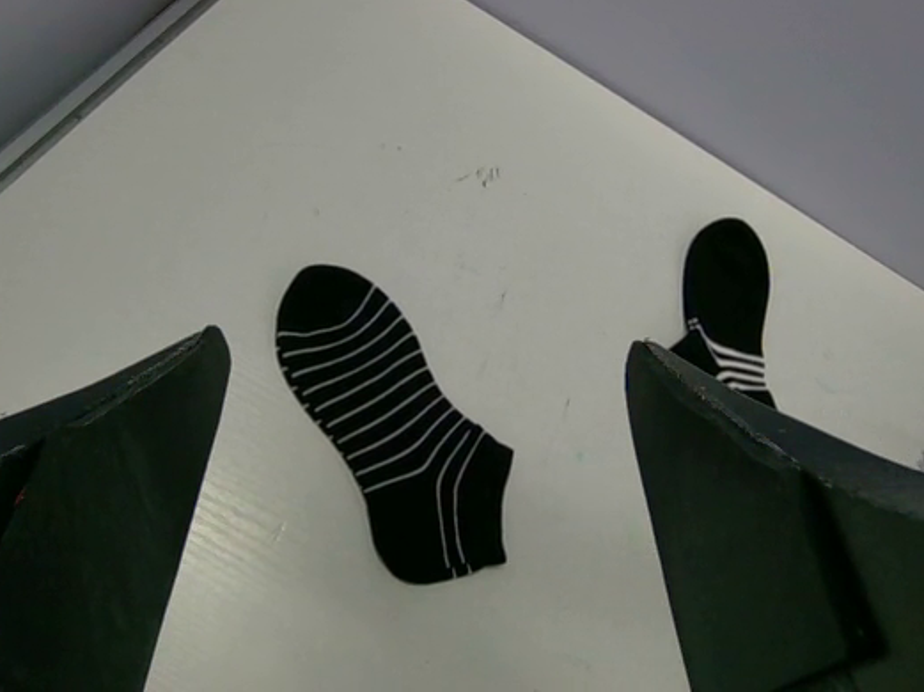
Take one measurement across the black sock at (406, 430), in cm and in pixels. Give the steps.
Physical size ≈ 20.5 cm
Edge pixels: (320, 266), (479, 568)
Apparent size = sqrt((479 - 320)^2 + (568 - 266)^2) = 341 px
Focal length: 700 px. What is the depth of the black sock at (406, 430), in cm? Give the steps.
Distance from the camera = focal length * physical size / apparent size = 700 * 20.5 / 341 = 42.1 cm
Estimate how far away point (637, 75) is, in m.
0.63
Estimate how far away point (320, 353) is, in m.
0.42
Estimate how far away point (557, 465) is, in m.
0.45
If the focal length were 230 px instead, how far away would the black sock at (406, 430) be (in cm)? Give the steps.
Distance from the camera = focal length * physical size / apparent size = 230 * 20.5 / 341 = 13.8 cm
